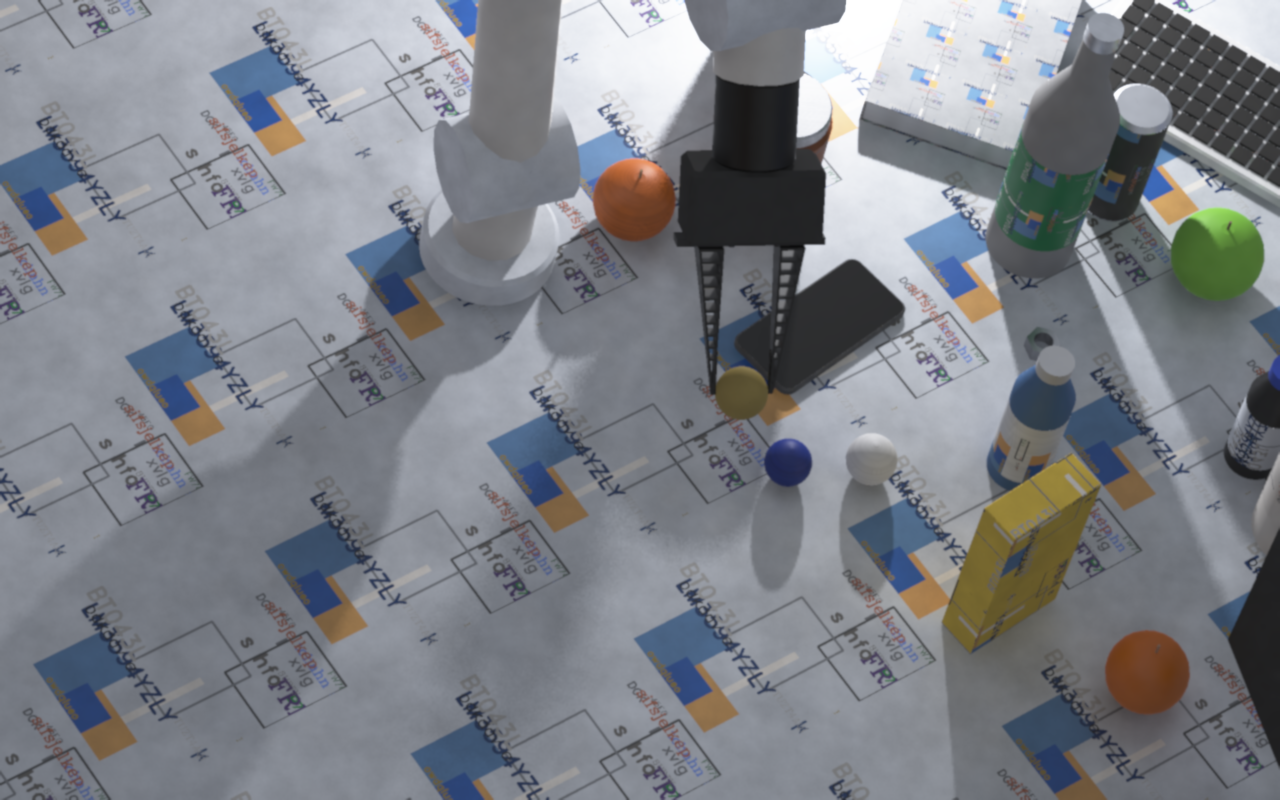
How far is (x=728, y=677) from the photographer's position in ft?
13.80

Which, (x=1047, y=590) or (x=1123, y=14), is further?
(x=1123, y=14)

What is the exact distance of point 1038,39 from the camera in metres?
4.59

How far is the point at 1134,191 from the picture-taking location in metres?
4.49

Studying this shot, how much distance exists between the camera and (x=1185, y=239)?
4449 mm

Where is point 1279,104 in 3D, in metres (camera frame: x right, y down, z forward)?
(0.561, -0.259, 4.600)

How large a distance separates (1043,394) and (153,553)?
2.393 ft

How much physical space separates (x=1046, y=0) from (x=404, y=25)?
22.38 inches

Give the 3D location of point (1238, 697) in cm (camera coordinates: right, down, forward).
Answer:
(48.7, 24.2, 426.8)

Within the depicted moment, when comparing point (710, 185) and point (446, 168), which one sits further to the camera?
point (446, 168)

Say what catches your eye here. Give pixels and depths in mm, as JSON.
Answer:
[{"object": "ball", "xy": [788, 462], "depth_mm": 4287}]

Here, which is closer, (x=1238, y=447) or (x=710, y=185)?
(x=710, y=185)

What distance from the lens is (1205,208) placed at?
4545mm

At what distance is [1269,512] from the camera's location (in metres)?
4.32

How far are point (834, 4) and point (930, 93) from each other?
77.0 cm

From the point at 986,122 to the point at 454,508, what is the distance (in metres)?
0.62

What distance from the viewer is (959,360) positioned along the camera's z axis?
14.486 ft

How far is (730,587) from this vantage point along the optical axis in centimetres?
425.4
